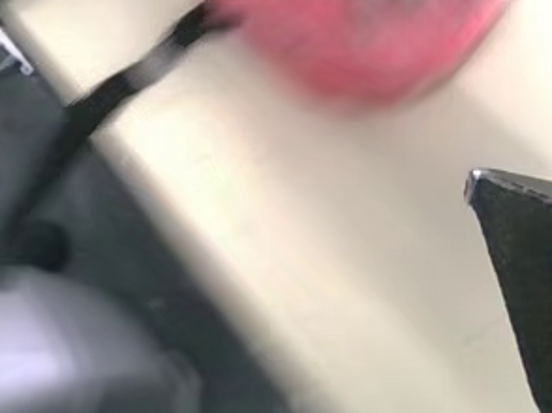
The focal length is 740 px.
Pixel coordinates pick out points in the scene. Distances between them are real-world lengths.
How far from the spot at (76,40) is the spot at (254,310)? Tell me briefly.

roughly 73 mm

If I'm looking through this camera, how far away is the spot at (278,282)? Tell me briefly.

Around 142 mm.

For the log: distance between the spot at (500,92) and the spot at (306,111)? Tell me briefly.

Around 40 mm, point to point.

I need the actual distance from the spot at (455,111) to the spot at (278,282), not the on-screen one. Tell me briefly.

About 52 mm apart.

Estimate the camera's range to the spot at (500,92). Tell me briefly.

161 mm, roughly.

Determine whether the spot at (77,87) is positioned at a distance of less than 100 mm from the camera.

nope

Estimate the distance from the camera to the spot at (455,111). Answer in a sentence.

It's 159 mm away.

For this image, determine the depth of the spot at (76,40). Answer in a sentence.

It's about 161 mm away.

